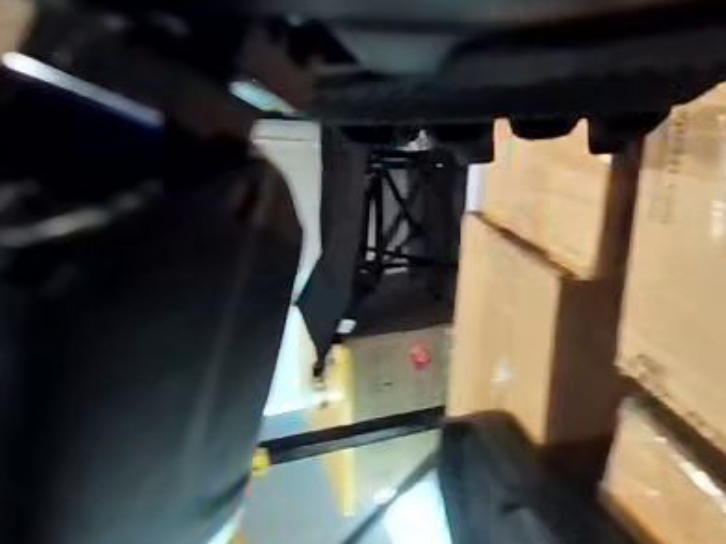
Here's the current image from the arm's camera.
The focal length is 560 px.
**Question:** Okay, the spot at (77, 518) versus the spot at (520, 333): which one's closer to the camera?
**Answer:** The spot at (77, 518)

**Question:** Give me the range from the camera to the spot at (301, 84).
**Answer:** 6.4 cm

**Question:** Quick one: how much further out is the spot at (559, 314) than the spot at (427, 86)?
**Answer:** 22.1 cm

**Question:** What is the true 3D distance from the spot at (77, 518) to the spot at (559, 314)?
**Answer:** 26.8 cm

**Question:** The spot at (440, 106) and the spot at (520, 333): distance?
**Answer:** 26.8 cm

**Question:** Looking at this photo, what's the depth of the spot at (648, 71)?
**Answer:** 5.8 cm

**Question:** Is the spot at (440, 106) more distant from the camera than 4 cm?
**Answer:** Yes

